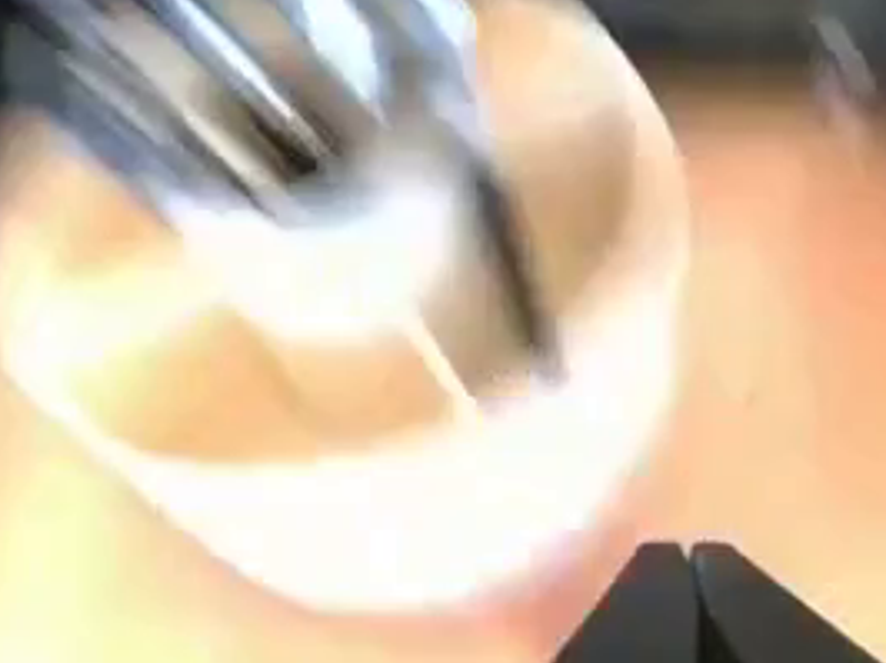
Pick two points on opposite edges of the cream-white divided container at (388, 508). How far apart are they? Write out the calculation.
Real size ≈ 12.4 cm
Edges: (89, 448), (683, 195)
Apparent size = √((683 − 89)² + (448 − 195)²) = 646 px
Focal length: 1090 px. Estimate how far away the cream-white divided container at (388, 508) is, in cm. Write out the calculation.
Depth = focal length × real size / apparent size = 1090 × 12.4 / 646 = 20.9 cm
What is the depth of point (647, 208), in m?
0.217
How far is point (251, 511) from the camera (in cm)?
20.0
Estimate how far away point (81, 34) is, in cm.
18.9
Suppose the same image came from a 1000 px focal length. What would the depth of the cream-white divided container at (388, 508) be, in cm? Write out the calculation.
Depth = focal length × real size / apparent size = 1000 × 12.4 / 646 = 19.2 cm
